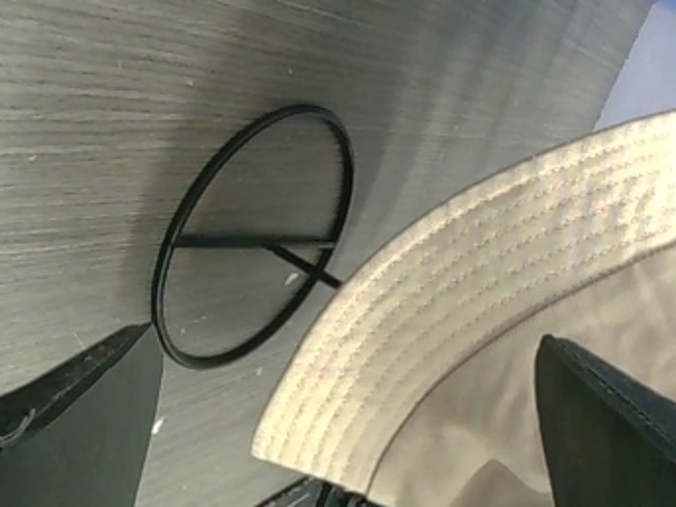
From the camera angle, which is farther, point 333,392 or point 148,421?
point 333,392

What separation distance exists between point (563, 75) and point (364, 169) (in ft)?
0.979

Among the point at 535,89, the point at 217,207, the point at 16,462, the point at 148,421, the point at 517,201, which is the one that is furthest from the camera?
the point at 535,89

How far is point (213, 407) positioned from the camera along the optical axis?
16.81 inches

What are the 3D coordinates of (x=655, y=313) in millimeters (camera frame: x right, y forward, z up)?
(107, 256, -20)

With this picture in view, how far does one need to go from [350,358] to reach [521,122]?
411mm

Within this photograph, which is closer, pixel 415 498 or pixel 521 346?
pixel 521 346

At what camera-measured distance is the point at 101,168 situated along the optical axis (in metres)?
0.277

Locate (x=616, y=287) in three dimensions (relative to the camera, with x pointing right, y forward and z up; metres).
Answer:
(0.095, 0.259, -0.012)

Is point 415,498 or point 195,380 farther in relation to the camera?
point 195,380

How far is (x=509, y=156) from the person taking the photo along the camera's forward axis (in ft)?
2.118

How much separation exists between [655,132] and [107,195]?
0.649 ft

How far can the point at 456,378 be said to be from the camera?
0.265 metres

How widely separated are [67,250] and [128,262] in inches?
1.33

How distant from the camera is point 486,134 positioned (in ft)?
1.877

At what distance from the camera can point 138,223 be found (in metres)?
0.306

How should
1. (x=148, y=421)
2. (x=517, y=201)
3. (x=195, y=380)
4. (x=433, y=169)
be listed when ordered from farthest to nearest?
(x=433, y=169), (x=195, y=380), (x=517, y=201), (x=148, y=421)

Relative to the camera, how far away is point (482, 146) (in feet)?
1.901

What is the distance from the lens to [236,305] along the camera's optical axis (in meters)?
0.398

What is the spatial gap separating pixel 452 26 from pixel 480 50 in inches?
2.11

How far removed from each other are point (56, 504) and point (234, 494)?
1.416 feet

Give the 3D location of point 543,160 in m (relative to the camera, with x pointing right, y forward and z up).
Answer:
(0.069, 0.258, 0.031)

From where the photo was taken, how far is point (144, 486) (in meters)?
0.407
